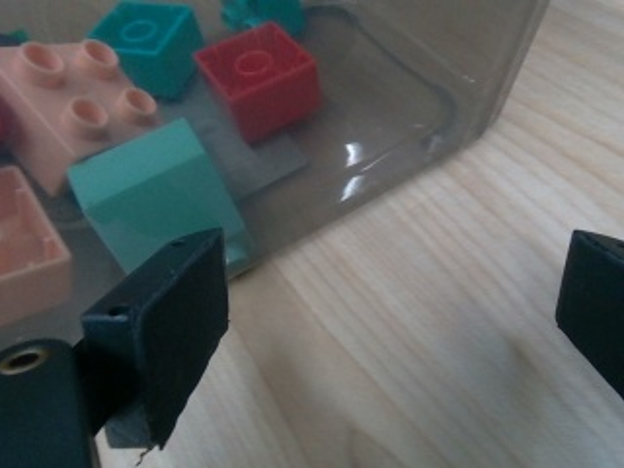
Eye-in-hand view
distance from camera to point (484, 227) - 12.8 centimeters
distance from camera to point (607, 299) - 7.3 centimeters
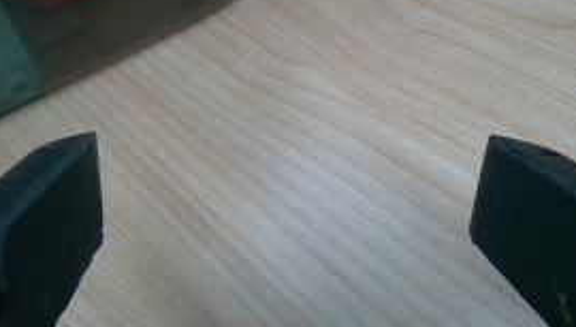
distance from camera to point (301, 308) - 12.8 centimeters
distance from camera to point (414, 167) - 15.6 centimeters
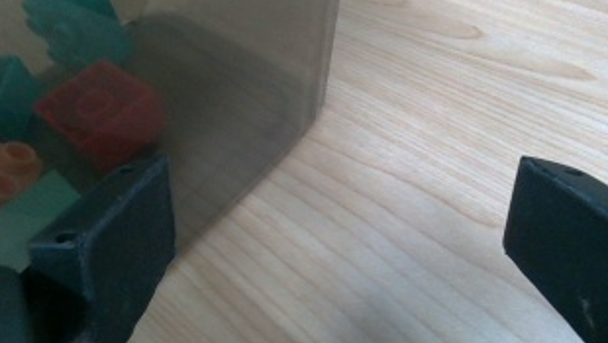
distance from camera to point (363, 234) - 14.7 centimeters
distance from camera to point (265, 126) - 14.7 centimeters
